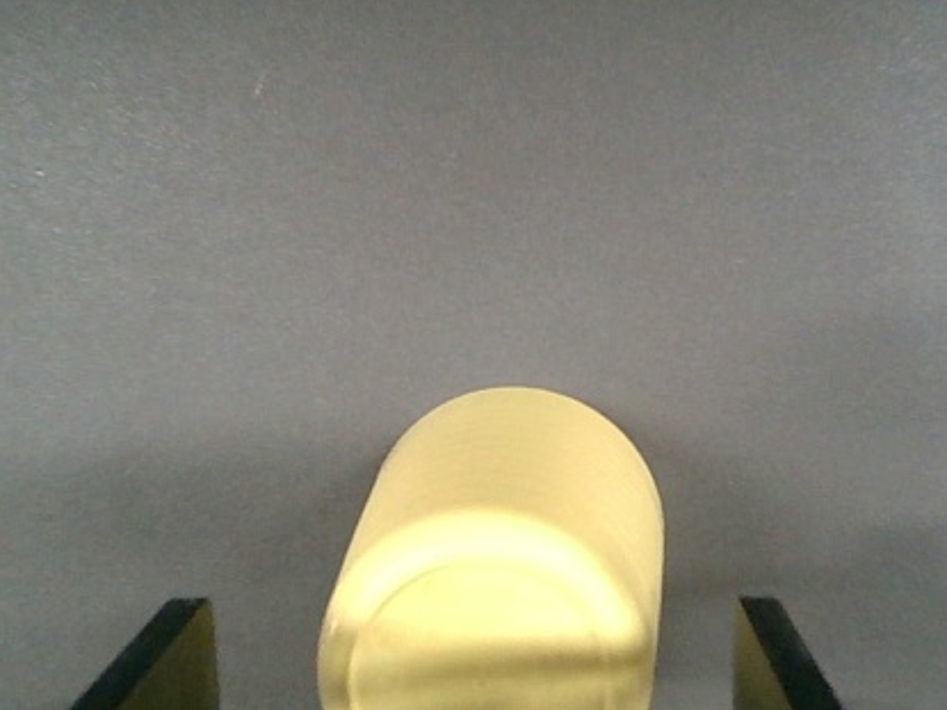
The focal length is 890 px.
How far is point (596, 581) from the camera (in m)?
0.144
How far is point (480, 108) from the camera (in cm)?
21.9
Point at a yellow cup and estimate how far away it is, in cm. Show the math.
Pixel: (487, 658)
Endpoints: (335, 590), (655, 630)
Apparent size = √((655 - 335)² + (630 - 590)²) = 322 px
True size ≈ 5.5 cm
Depth = focal length × true size / apparent size = 890 × 5.5 / 322 = 15.2 cm
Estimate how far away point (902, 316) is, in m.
0.219
